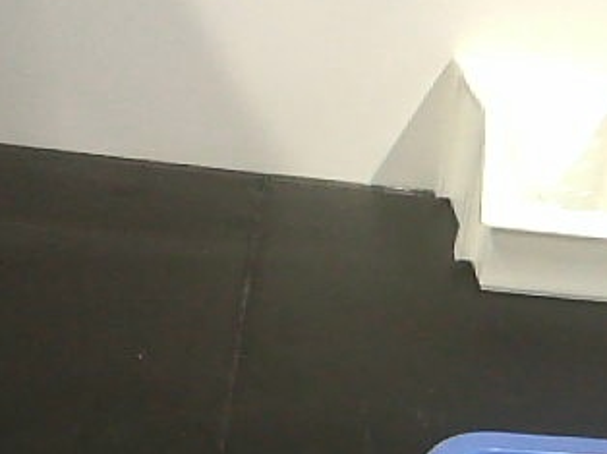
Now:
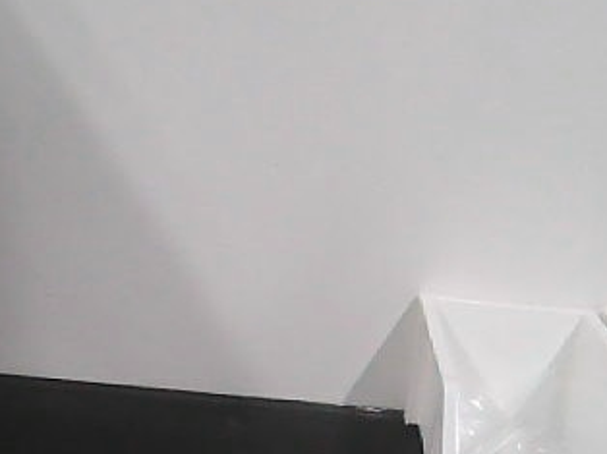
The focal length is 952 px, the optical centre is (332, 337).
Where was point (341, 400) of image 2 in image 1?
[368, 180]
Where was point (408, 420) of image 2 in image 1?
[440, 193]
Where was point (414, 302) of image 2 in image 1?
[449, 65]
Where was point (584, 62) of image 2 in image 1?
out of view
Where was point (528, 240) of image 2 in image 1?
out of view
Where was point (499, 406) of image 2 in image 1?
[536, 179]
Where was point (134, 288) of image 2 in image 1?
[151, 49]
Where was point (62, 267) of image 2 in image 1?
[75, 23]
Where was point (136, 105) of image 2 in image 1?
out of view
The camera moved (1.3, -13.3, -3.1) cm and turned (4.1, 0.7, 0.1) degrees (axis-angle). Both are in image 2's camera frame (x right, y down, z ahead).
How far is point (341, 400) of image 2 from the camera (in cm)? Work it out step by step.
In image 1: (368, 180)
Lens distortion: small
Corrected for the turn = (368, 180) rotated by (-4.1, -0.7, -0.1) degrees = (356, 249)
Parallax in y = 249 - 400 = -151 px
Pixels from centre = 249 - 337 = -88 px
Depth = (focal length * move down - pixels from centre * move ahead) / parallax = (952 * (-13.3) - (-88) * (-3.1)) / (-151) = (-12661.6 - 272.8) / (-151) = -12934.4 / (-151) = 85.7 cm
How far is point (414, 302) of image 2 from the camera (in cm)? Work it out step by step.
In image 1: (449, 65)
Lens distortion: small
Corrected for the turn = (449, 65) rotated by (-4.1, -0.7, -0.1) degrees = (435, 137)
Parallax in y = 137 - 302 = -165 px
Pixels from centre = 137 - 337 = -200 px
Depth = (focal length * move down - pixels from centre * move ahead) / parallax = (952 * (-13.3) - (-200) * (-3.1)) / (-165) = (-12661.6 - 620) / (-165) = -13281.6 / (-165) = 80.5 cm
